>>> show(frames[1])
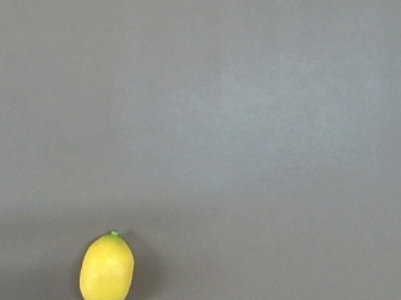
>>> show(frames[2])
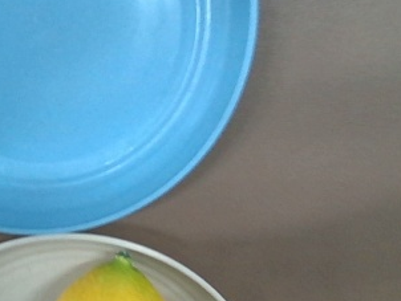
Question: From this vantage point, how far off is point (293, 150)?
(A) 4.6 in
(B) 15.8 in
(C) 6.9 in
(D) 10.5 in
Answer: D

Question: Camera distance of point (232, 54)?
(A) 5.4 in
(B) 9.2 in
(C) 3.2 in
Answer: B

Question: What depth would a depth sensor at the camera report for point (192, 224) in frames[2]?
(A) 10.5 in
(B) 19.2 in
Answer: A

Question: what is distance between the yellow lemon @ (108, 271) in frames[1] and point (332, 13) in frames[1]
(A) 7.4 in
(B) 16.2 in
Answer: B

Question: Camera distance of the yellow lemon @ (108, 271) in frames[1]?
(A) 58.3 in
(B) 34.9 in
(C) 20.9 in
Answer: C

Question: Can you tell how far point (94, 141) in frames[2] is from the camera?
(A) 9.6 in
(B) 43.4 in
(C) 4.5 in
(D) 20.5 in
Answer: A

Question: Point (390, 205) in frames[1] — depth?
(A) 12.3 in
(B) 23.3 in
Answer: B

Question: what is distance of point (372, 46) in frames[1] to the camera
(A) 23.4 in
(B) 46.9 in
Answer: A

